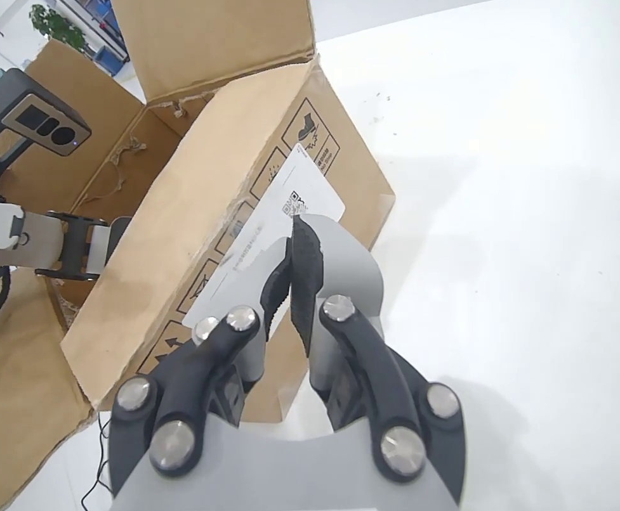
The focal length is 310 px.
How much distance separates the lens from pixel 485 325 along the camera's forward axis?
0.716ft

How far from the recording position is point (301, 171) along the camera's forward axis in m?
0.207

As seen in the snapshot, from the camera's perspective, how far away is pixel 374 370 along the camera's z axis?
7.0cm

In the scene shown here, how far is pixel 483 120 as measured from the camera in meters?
0.282

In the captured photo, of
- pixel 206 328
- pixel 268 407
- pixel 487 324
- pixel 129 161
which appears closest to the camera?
pixel 206 328

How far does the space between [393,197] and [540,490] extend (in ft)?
0.774

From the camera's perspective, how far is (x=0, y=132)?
19.5cm

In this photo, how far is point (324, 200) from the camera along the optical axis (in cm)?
23.1

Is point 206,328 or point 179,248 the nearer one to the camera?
point 206,328

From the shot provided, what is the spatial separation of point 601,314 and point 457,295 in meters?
0.086

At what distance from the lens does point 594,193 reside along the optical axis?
210 mm

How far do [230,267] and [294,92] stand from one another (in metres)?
0.118

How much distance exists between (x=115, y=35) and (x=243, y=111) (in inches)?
279.38

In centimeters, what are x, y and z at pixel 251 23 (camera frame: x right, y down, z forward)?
(-4.4, -17.4, 21.1)

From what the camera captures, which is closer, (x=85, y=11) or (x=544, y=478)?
(x=544, y=478)

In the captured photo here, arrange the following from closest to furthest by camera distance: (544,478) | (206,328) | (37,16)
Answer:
1. (206,328)
2. (544,478)
3. (37,16)

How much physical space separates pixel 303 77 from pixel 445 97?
8.13 inches

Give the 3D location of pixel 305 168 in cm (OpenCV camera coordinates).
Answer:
(-0.4, -6.1, 20.9)

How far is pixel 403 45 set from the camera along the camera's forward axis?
1.289ft

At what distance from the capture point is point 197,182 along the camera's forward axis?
0.201 metres

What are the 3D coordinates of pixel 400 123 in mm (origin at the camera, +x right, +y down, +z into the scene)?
(102, -150, 339)

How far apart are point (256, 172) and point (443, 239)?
0.169 m

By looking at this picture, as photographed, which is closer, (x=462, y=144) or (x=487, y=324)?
(x=487, y=324)
